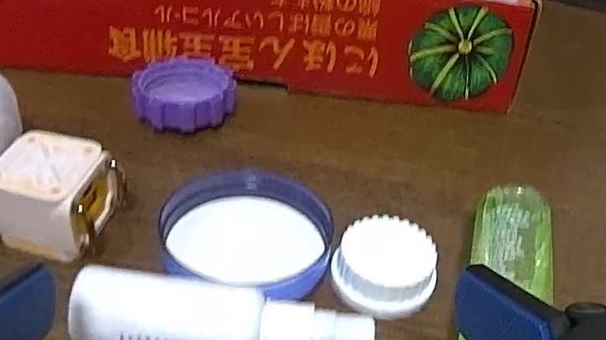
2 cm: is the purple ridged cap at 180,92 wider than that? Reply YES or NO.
YES

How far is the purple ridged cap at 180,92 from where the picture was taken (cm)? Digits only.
31.2

